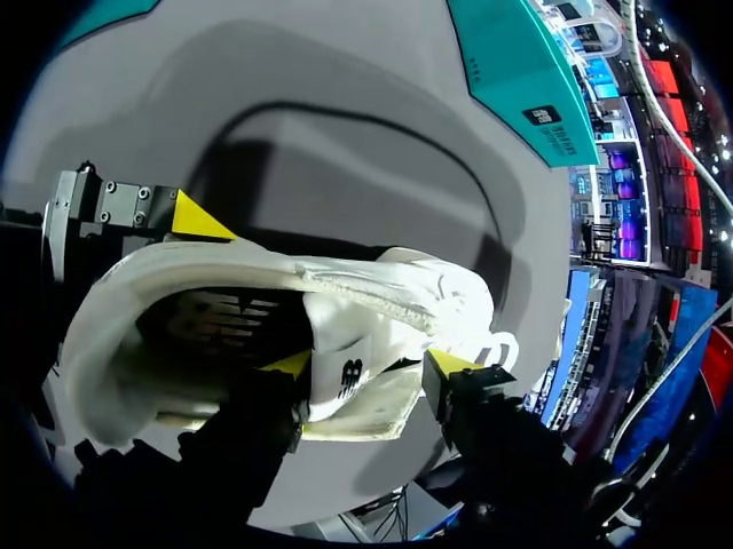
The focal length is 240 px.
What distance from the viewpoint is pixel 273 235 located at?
15.5 centimetres

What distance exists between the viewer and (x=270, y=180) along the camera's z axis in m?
0.150

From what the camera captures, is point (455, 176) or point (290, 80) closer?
point (290, 80)

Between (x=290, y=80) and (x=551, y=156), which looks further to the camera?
(x=551, y=156)

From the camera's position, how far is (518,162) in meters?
0.334

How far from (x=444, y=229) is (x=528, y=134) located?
0.292 metres

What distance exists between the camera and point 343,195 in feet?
0.590

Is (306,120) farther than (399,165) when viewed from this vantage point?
No

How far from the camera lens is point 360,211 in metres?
0.189

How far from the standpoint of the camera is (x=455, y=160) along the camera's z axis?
9.64 inches

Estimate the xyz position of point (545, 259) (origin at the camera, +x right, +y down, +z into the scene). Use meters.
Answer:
(0.382, -0.009, 0.434)

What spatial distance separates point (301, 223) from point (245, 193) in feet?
0.150

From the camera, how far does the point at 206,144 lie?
121mm

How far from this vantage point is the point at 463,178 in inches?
9.99

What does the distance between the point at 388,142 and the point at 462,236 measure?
13.2 centimetres

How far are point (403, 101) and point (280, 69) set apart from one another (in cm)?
12.3

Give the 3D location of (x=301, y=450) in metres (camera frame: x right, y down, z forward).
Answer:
(-0.068, 0.182, 0.177)

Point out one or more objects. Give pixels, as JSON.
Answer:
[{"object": "side wall", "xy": [246, 262]}]
